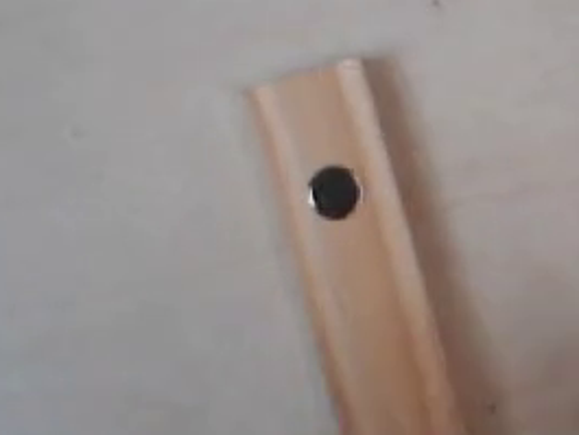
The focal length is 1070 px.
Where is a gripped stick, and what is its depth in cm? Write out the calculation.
Location: (326, 147)
Edge pixels: (342, 424), (454, 394)
Apparent span = √((454 − 342)² + (424 − 394)²) = 116 px
Actual span ≈ 1.6 cm
Depth = focal length × actual span ÷ apparent span = 1070 × 1.6 ÷ 116 = 14.8 cm
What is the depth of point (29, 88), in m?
0.146
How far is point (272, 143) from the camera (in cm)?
14.7
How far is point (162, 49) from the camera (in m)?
0.147
